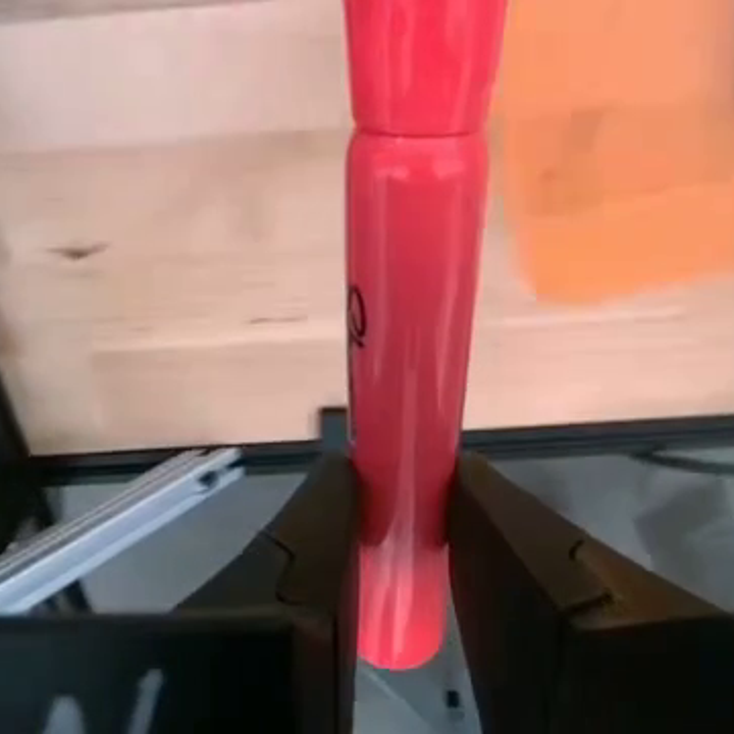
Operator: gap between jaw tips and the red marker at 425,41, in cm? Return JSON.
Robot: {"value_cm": 6.8}
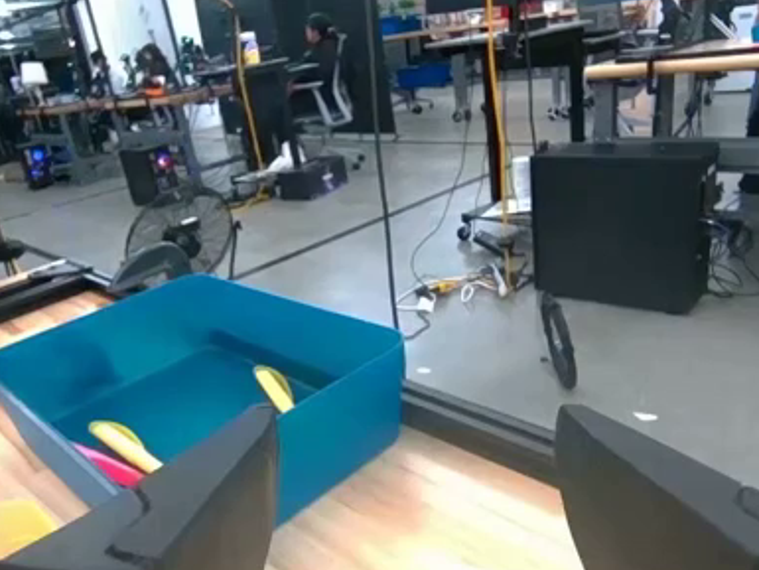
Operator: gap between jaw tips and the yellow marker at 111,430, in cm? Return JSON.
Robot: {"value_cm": 37.1}
